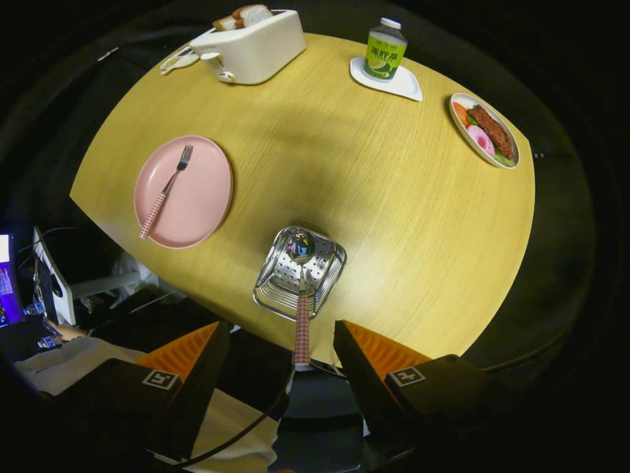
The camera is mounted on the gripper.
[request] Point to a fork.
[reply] x=162, y=196
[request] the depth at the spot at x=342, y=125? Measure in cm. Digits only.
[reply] 30.5
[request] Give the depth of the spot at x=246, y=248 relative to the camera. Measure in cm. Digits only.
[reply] 30.8
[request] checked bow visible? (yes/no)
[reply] no
